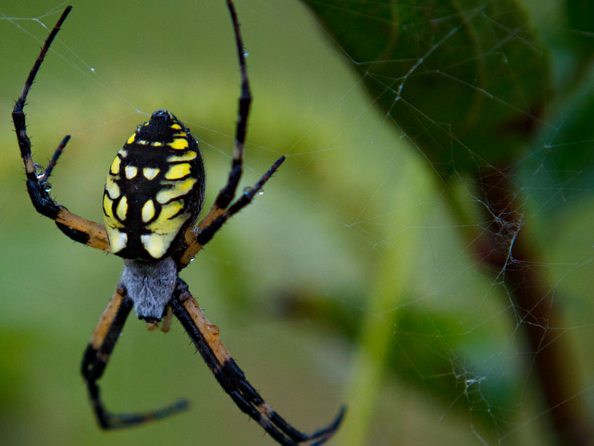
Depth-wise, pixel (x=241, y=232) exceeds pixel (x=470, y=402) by 22 mm.
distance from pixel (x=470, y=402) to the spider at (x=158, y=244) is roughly 41 mm
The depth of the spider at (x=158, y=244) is 128 mm.
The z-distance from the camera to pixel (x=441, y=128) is 88 mm.
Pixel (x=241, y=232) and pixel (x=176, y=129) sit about 18 mm from each other.
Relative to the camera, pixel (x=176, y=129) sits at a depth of 122 mm.
